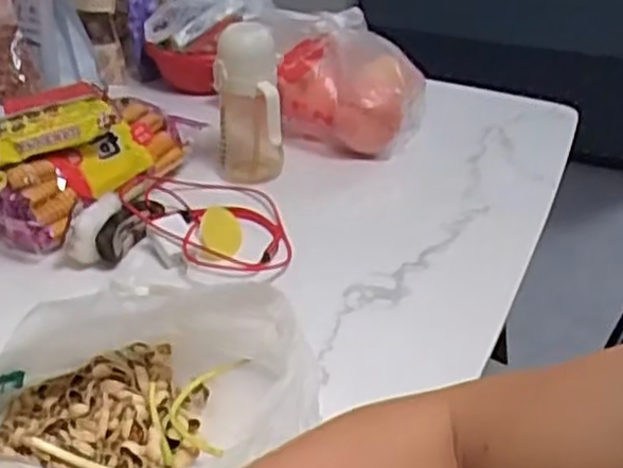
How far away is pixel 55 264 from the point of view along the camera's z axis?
29.30 inches

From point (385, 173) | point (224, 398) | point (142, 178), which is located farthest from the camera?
point (385, 173)

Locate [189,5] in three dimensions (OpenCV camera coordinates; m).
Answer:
(-0.162, -0.301, 1.014)

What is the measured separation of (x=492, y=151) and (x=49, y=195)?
517 millimetres

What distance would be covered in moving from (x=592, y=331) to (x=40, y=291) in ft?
4.725

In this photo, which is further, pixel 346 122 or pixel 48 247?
pixel 346 122

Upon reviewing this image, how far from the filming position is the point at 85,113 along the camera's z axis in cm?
78.7

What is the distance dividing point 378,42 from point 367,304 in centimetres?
39.2

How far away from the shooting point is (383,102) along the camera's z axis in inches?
34.83

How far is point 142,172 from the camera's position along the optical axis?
839mm

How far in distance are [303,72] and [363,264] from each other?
23.8cm

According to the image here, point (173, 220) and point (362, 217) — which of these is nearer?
point (173, 220)

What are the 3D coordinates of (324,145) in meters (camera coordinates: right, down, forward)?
(0.015, -0.106, 0.936)

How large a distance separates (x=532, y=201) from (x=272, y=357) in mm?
381

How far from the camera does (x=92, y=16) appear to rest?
1.115 metres

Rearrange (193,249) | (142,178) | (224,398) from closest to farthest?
(224,398) < (193,249) < (142,178)

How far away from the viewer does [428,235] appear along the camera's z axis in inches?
36.52

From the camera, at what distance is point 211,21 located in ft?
3.382

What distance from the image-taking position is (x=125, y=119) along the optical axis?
0.844m

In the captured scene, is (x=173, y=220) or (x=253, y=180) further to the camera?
(x=253, y=180)

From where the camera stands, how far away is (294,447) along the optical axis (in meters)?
0.362

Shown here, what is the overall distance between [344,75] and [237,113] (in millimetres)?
131

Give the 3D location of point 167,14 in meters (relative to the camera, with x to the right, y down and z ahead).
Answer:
(-0.193, -0.294, 1.029)
